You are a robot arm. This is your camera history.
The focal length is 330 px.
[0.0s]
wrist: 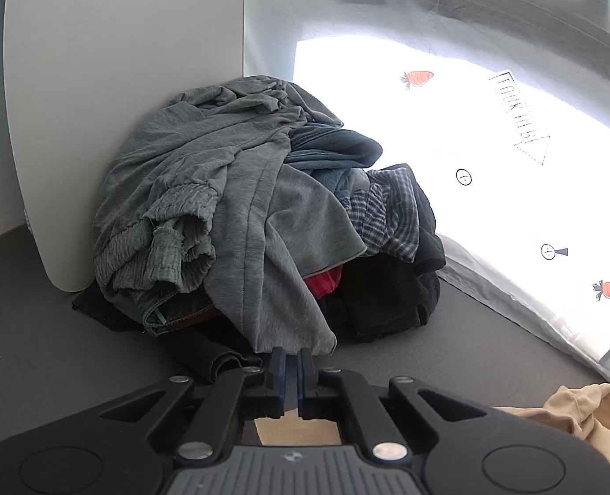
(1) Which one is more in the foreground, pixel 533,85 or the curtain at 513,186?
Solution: Pixel 533,85.
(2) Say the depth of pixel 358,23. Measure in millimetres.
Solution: Roughly 468 mm.
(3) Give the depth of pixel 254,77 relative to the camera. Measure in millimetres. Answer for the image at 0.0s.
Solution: Roughly 462 mm.
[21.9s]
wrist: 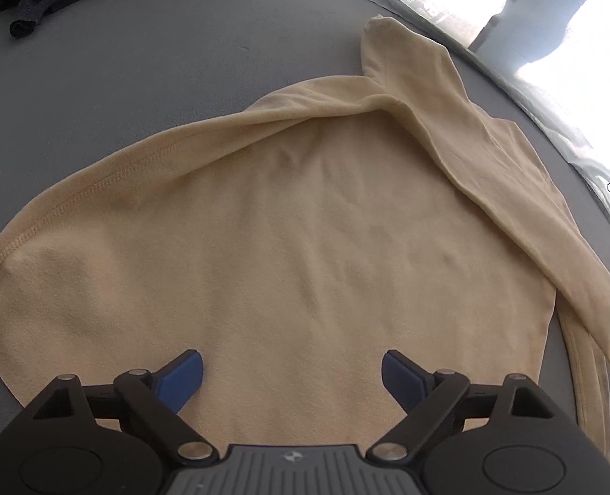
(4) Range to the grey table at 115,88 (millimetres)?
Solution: Roughly 216 mm.
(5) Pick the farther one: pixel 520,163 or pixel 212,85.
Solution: Pixel 520,163.
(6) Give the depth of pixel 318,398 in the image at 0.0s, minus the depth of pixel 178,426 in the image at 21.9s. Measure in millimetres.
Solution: 28 mm.
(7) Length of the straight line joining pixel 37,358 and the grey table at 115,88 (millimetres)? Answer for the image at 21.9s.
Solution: Roughly 211 mm.
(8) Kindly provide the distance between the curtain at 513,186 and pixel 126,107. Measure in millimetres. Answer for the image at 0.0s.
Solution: Roughly 578 mm.
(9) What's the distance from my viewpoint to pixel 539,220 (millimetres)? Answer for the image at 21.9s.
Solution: Roughly 262 mm.
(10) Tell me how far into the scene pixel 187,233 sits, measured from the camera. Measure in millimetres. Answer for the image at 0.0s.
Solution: Roughly 283 mm.
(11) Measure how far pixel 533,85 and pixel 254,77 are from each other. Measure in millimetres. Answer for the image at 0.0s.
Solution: Roughly 420 mm.
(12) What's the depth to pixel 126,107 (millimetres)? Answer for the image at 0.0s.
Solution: Roughly 372 mm.
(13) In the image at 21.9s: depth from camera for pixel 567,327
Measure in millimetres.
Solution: Roughly 245 mm.
